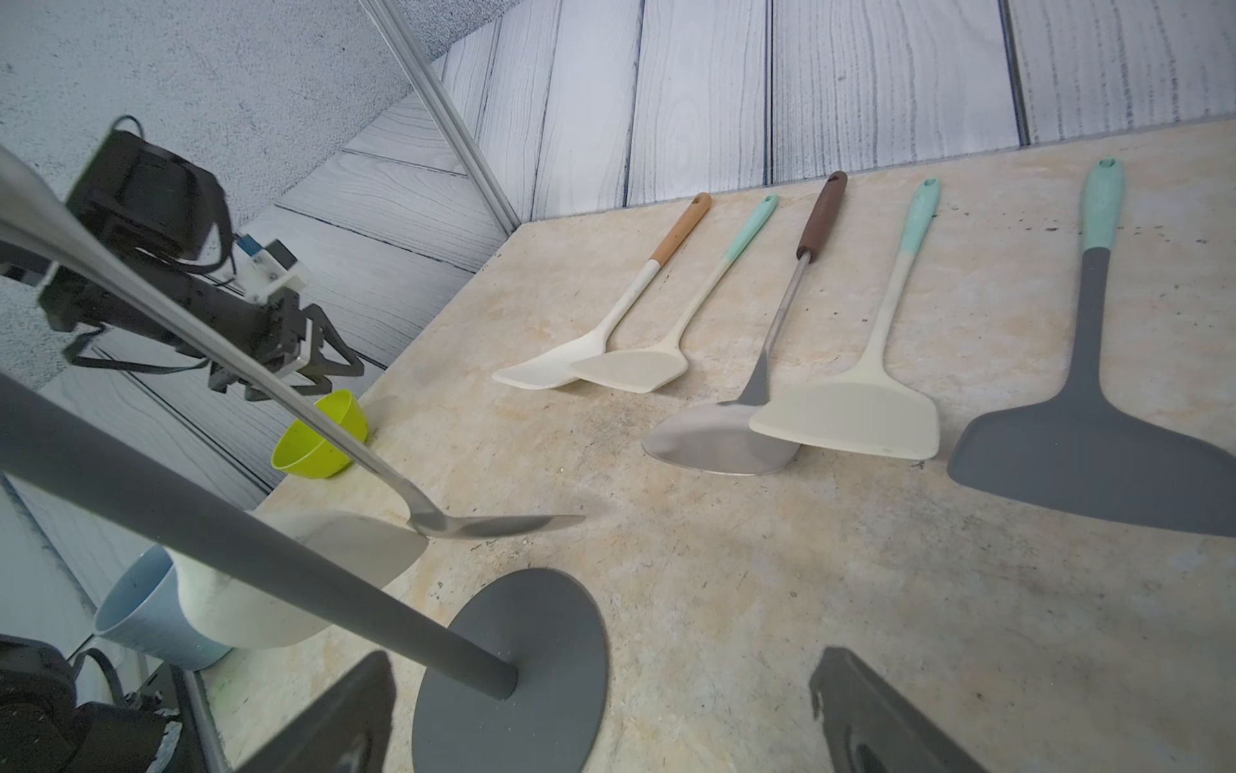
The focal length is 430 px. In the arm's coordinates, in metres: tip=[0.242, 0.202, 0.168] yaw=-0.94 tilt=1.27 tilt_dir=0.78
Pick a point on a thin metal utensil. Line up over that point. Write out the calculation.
Thin metal utensil: at (705, 438)
Where the gripper would land: (753, 767)
Gap right in the picture ~ 0.009 m (measured parallel to the ground, though from here the point appears left of the landing spot)
Gap up in the picture ~ 0.161 m
Picture right, in the arm's axes = (cos(yaw), sin(yaw)) = (cos(-0.94), sin(-0.94)) = (0.590, -0.808)
Picture up, in the arm's axes = (-sin(yaw), cos(yaw)) = (0.808, 0.590)
Move = gap right * picture right + gap up * picture up = 0.009 * (0.590, -0.808) + 0.161 * (0.808, 0.590) = (0.135, 0.088) m
Target = tip + move = (0.242, 0.202) + (0.135, 0.088) = (0.377, 0.290) m
Distance to move = sqrt(0.135**2 + 0.088**2) = 0.161 m
Already lined up (within 0.02 m)? 0.161 >= 0.02, so no
